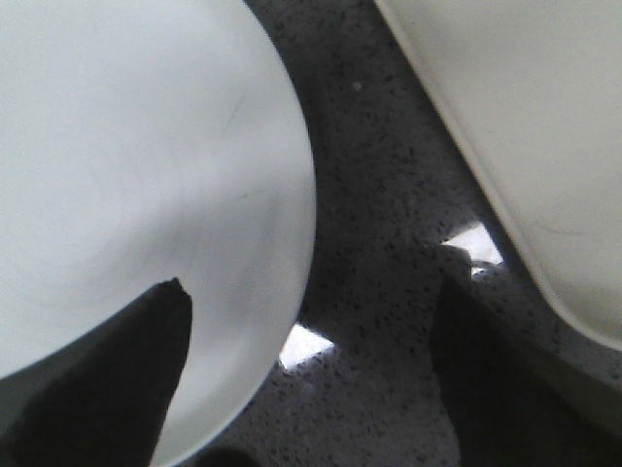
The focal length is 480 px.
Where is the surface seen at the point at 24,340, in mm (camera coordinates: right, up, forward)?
(-102, -45, 170)

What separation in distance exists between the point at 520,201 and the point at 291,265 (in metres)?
0.074

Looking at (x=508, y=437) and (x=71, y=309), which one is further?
(x=71, y=309)

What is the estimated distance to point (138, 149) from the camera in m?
0.163

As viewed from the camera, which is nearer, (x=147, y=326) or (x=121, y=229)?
(x=147, y=326)

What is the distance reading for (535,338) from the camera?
0.148 metres

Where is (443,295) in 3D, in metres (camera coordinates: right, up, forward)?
(0.033, -0.021, 0.120)

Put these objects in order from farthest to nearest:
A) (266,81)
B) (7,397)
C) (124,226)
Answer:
1. (124,226)
2. (266,81)
3. (7,397)

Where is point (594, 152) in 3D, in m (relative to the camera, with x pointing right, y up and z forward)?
(0.084, 0.018, 0.144)

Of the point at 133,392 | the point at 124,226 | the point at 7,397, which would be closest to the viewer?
the point at 7,397

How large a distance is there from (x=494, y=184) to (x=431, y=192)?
2.0 cm

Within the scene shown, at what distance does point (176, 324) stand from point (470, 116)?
0.103 metres

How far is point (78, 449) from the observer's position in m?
0.076

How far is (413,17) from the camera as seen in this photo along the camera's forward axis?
14.7 centimetres

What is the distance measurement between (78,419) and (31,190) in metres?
0.119

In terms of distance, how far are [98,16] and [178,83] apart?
36 mm

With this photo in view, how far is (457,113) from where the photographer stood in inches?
5.60

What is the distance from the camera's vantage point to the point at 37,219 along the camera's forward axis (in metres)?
0.169

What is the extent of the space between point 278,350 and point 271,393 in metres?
0.016

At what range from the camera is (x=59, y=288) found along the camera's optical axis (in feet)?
0.552

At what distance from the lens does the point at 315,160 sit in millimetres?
156

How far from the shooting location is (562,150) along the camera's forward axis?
14.5cm

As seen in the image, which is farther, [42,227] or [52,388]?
[42,227]
